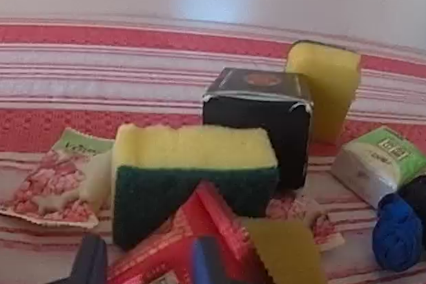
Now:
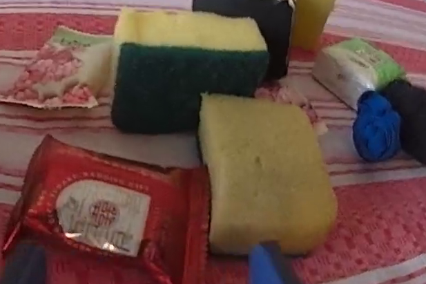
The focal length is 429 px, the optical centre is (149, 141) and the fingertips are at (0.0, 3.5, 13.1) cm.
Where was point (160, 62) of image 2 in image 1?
[159, 185]
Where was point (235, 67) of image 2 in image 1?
[242, 187]
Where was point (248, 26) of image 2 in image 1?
[259, 139]
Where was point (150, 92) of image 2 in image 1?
[150, 215]
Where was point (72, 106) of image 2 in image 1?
[71, 224]
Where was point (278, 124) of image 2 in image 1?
[283, 247]
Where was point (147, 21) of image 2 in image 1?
[147, 139]
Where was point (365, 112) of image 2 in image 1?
[385, 220]
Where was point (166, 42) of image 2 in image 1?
[166, 164]
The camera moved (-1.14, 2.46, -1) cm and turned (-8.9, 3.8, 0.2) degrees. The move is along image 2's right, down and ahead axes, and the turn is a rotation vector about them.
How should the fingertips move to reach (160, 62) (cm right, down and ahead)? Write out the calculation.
In image 1: (159, 185)
Lens distortion: small
Without the rotation = (159, 185) rotated by (8.9, -3.8, -0.2) degrees = (131, 118)
Shift in y = 118 - 62 = 56 px
Pixels from centre = 118 - 141 = -23 px
Depth = (focal length * move down - pixels from centre * move ahead) / shift = (429 * 2.46 - (-23) * (-1)) / 56 = (1055.34 - 23) / 56 = 1032.34 / 56 = 18.4 cm
Right of the camera = (x - centre x) * depth / focal length = (160 - 149) * 18.4 / 429 = 0.5 cm
Down from the camera = (y - centre y) * depth / focal length = (62 - 141) * 18.4 / 429 = -3.4 cm
Offset = (right, down, depth) - fingertips = (0.5, -3.4, 18.4) - (0.0, 3.5, 13.1) = (0.5, -6.9, 5.3) cm
If I closed now, would that point be between the fingertips? no
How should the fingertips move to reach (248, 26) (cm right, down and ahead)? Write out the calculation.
In image 1: (259, 139)
Lens distortion: too large to triangulate
Estimated depth ≈ 19.5 cm
Right of the camera ≈ 4.7 cm
Down from the camera ≈ -5.5 cm
Offset = (right, down, depth) - fingertips = (4.7, -5.5, 19.5) - (0.0, 3.5, 13.1) = (4.7, -9.0, 6.4) cm
If I closed now, would that point be between the fingertips? no
